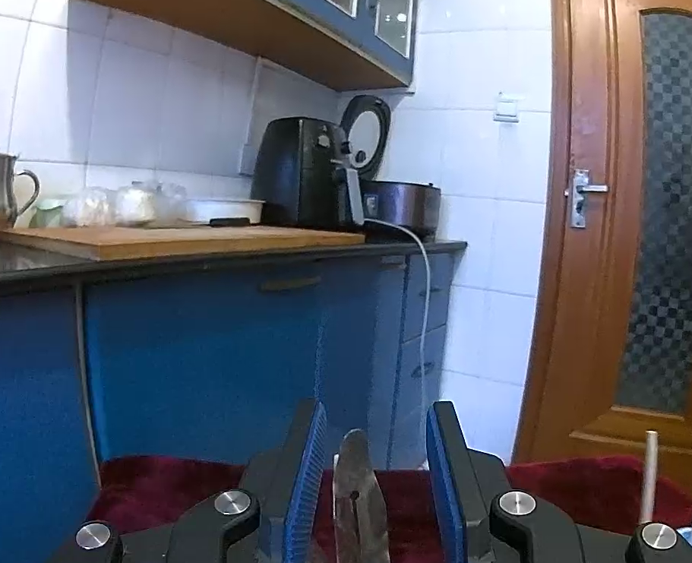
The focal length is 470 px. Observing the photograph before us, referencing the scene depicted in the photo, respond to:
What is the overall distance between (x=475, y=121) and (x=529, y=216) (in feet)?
1.200

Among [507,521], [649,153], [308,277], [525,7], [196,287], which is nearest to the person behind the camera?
[507,521]

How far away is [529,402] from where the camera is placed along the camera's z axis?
140.6 cm

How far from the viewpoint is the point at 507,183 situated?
1.410 meters

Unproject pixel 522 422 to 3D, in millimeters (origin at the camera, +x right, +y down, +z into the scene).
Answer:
(580, 467, 1422)

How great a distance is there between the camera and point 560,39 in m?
1.246

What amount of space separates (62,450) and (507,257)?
1327mm

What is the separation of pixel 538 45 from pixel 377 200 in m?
0.754

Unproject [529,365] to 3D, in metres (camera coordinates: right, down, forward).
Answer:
(0.587, 0.269, 1.414)

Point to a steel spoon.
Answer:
(361, 539)

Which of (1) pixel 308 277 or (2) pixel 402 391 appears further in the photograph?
(2) pixel 402 391

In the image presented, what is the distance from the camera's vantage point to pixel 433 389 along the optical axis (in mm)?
1509

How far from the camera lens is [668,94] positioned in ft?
3.608

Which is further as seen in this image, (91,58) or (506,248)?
(506,248)

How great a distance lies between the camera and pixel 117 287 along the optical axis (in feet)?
1.617

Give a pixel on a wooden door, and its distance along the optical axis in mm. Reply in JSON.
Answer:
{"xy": [672, 196], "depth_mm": 1135}

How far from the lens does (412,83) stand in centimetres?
153.7

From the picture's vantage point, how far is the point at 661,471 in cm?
116.5

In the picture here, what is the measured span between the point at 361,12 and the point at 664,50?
37.34 inches
